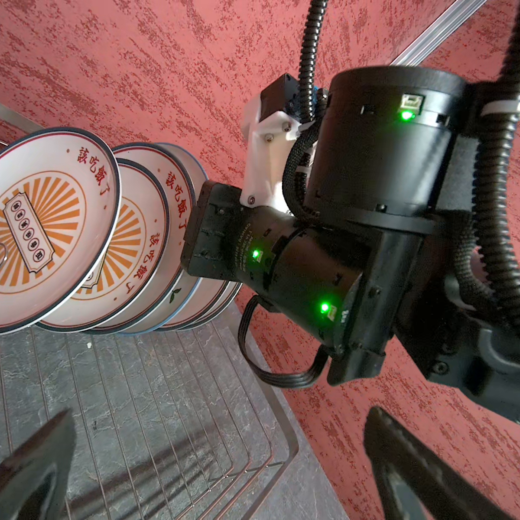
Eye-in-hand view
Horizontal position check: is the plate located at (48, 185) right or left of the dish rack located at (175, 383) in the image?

left

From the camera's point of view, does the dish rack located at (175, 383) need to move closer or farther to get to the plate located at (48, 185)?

closer

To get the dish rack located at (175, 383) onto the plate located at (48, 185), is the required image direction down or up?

up

